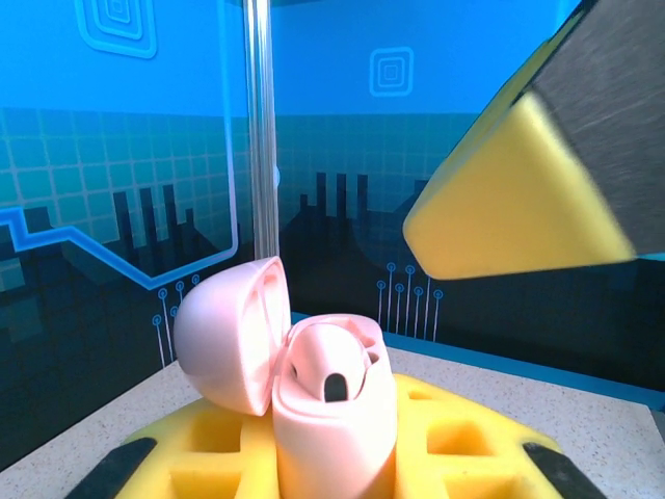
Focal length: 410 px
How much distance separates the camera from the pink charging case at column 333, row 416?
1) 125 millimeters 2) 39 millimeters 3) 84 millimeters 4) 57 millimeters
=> 4) 57 millimeters
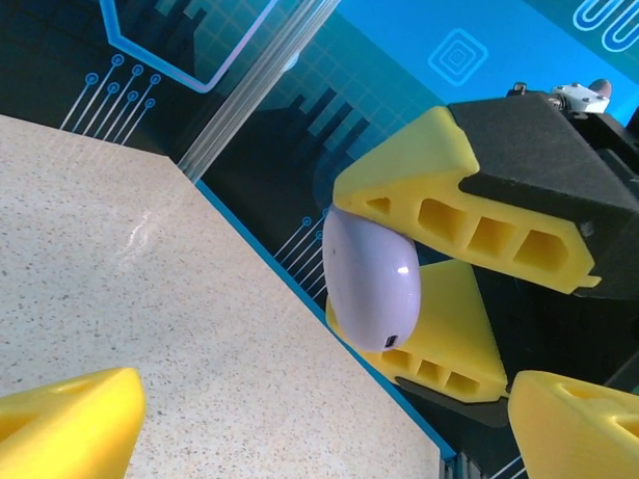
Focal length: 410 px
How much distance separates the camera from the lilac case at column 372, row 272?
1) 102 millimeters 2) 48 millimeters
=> 1) 102 millimeters
